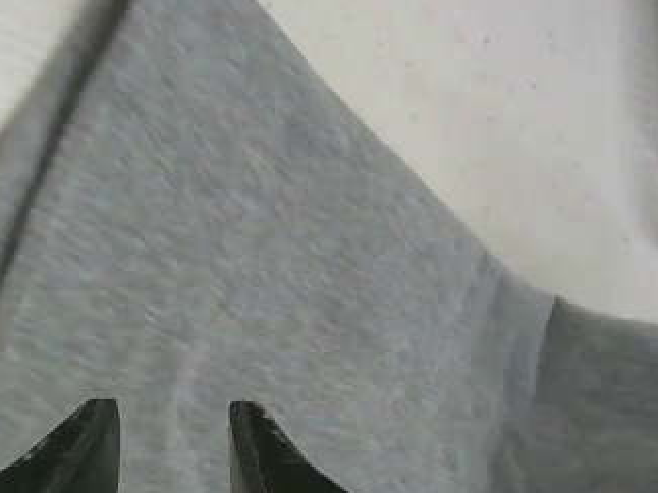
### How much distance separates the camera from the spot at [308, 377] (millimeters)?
297 mm or so.

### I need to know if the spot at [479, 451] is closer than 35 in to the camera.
Yes

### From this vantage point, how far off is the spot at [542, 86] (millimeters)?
Estimated at 475 mm.

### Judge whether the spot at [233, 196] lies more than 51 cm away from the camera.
No

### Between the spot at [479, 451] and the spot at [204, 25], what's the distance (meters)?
0.232 m or so.

